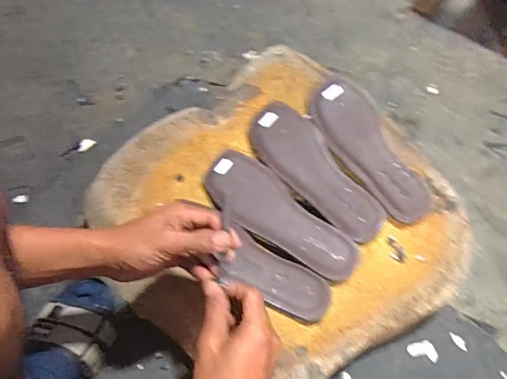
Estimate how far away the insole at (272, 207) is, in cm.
59.2
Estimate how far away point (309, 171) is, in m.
0.608
